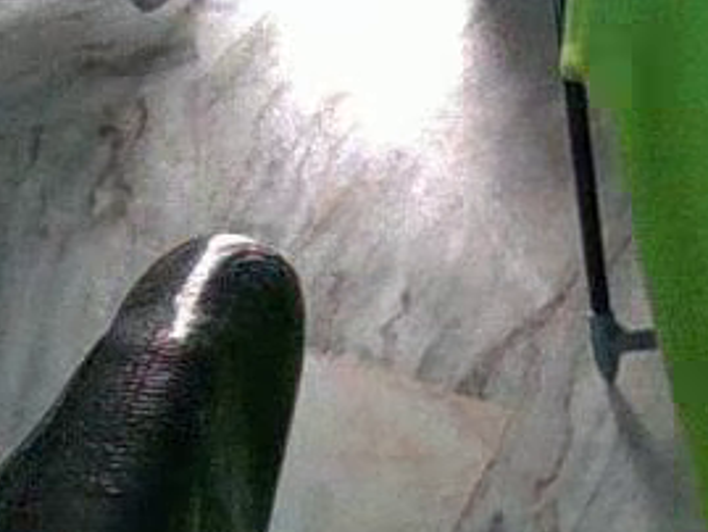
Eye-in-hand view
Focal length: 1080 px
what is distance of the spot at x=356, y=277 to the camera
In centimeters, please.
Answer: About 108.0 centimeters
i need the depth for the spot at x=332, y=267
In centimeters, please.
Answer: About 110.0 centimeters
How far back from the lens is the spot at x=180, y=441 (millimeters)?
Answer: About 70 millimeters
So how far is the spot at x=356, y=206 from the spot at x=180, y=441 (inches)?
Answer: About 42.8 inches
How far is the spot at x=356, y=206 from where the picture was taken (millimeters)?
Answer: About 1155 millimeters
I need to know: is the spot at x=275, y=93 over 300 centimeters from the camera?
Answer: No
